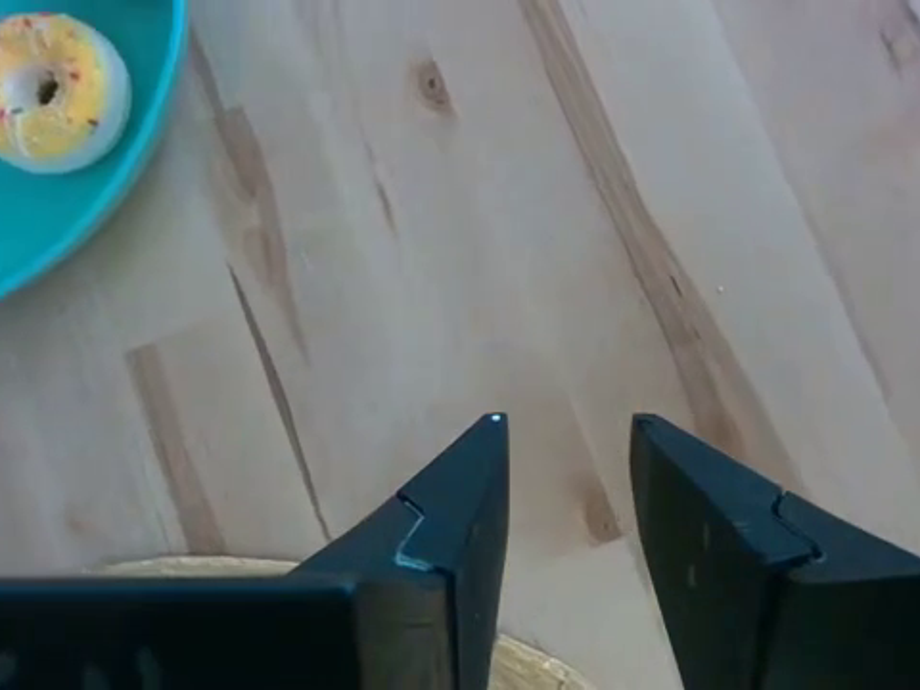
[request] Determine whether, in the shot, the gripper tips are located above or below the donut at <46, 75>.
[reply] below
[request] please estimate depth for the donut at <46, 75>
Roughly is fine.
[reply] around 188mm
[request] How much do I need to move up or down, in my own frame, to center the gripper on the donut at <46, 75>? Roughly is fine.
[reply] up by 66mm
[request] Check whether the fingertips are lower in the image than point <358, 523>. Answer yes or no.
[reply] no
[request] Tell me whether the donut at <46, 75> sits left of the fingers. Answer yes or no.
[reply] yes
